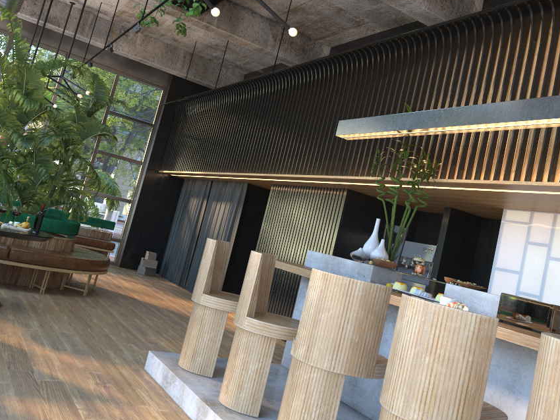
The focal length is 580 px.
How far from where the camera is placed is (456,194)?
17.8ft

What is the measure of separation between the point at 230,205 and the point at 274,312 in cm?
253

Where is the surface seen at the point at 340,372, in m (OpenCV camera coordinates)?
(0.31, 0.82, 3.01)

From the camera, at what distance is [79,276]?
9.35m

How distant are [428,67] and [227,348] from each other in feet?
11.7

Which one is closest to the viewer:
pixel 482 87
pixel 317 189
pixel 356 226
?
pixel 482 87

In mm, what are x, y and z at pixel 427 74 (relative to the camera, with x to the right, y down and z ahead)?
(1422, -1306, 5479)

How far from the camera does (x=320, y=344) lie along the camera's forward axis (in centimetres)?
306

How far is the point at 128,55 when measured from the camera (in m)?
11.3

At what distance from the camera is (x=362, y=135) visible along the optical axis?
5.20m

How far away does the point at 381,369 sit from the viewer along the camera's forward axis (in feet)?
10.2

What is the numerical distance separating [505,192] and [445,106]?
104cm

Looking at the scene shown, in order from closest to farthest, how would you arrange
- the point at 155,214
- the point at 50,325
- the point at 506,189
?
the point at 506,189 → the point at 50,325 → the point at 155,214

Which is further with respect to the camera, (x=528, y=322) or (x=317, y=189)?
(x=317, y=189)

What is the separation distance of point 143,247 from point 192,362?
8.10 m

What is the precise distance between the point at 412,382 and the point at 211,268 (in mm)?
2351

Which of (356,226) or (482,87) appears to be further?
(356,226)

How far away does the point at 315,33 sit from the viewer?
29.2 ft

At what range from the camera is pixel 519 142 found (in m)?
4.39

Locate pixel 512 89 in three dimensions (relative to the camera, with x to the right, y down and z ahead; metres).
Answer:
(1.86, -0.96, 4.48)

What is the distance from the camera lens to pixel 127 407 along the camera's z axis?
383cm

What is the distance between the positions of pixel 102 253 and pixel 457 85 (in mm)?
8700
